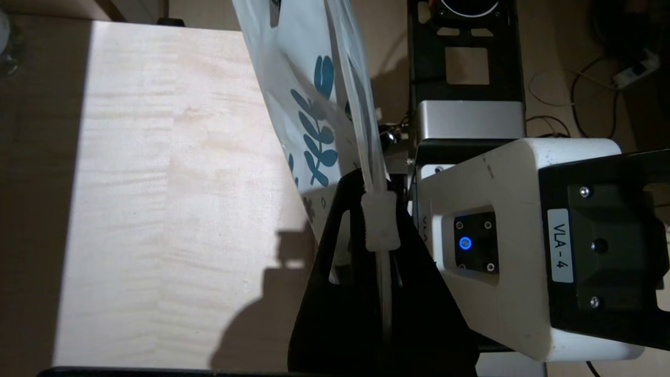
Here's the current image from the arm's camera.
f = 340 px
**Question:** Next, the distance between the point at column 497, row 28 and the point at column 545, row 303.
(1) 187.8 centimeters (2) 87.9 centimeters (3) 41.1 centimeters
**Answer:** (3)

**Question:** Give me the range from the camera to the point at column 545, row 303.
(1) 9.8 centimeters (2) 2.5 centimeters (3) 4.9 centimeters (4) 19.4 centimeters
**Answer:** (4)

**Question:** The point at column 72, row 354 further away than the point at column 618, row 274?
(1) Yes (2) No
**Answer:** (1)

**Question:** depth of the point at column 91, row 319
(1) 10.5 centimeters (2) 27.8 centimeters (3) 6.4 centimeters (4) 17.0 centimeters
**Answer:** (2)

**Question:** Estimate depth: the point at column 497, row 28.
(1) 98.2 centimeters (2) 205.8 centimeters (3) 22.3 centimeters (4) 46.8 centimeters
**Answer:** (4)

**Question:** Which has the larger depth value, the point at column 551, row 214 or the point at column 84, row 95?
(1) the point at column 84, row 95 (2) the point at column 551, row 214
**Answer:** (1)

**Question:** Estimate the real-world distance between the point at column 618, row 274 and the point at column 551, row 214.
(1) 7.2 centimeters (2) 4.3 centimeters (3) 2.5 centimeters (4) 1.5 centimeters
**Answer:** (2)

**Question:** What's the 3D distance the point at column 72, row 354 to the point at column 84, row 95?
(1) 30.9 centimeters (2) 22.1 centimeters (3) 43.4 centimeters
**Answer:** (2)

